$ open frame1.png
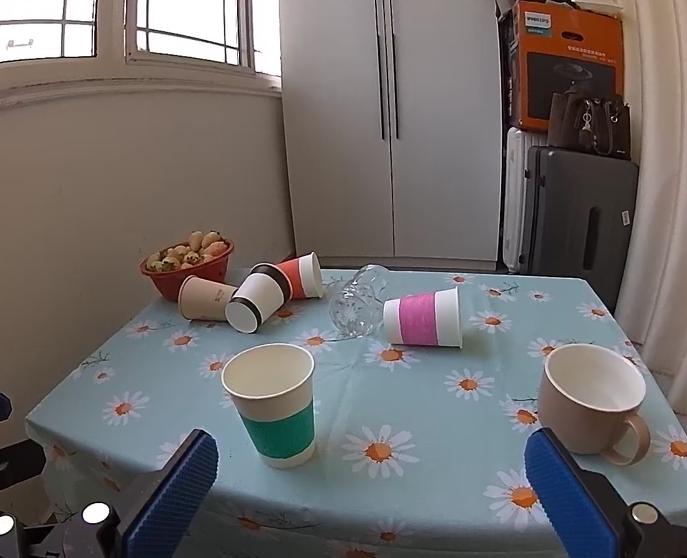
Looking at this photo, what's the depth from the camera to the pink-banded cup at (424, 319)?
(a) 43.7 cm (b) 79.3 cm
(a) 43.7 cm
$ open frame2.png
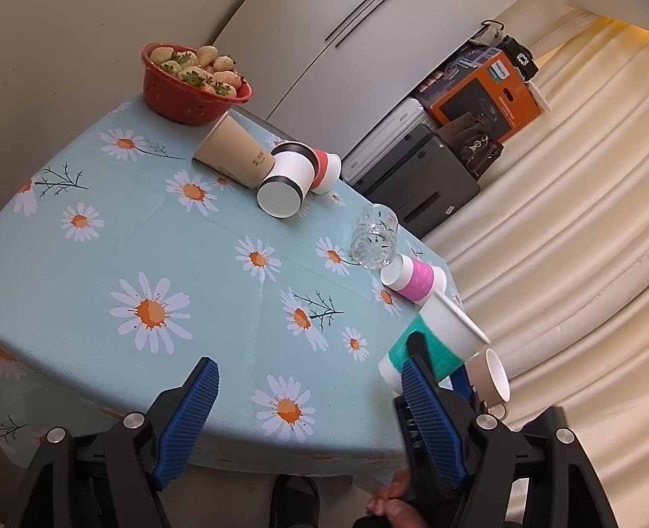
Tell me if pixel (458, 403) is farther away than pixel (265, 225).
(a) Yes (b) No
(b) No
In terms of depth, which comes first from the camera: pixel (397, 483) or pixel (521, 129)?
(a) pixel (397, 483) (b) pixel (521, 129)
(a) pixel (397, 483)
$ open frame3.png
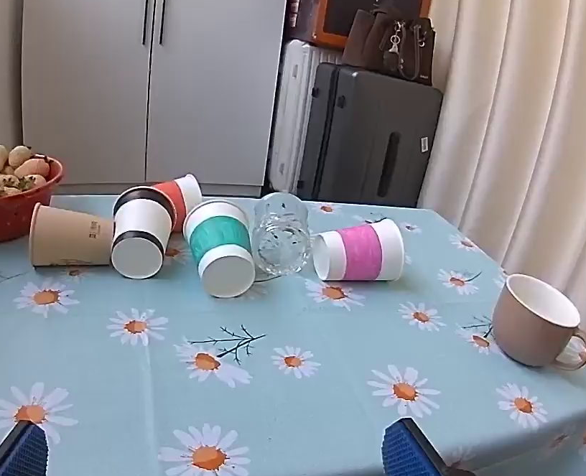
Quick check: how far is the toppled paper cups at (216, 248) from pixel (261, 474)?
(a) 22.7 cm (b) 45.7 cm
(a) 22.7 cm
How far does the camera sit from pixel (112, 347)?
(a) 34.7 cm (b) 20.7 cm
(a) 34.7 cm
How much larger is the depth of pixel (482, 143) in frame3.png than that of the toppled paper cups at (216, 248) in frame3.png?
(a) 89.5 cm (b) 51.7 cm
(a) 89.5 cm
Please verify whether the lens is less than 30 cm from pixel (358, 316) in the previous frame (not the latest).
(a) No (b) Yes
(a) No
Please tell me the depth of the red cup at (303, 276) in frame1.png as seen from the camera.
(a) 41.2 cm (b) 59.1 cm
(b) 59.1 cm
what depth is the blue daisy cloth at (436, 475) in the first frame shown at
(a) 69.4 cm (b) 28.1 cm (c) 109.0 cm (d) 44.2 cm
(b) 28.1 cm
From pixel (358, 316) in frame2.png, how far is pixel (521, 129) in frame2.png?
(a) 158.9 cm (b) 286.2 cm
(a) 158.9 cm
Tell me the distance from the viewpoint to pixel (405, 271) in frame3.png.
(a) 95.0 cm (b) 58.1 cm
(b) 58.1 cm
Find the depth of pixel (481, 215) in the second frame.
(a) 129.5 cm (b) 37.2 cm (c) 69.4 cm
(a) 129.5 cm
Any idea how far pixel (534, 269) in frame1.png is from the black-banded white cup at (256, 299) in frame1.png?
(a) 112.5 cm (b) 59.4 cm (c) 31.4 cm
(a) 112.5 cm
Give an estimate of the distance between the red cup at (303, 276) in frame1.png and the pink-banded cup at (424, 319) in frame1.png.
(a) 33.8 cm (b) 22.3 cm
(b) 22.3 cm
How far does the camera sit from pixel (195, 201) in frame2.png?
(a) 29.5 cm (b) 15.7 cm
(a) 29.5 cm
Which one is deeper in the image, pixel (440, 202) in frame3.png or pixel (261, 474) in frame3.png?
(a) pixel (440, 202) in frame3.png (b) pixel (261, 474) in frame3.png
(a) pixel (440, 202) in frame3.png
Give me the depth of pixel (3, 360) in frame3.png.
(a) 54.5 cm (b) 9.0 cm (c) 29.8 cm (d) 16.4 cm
(c) 29.8 cm
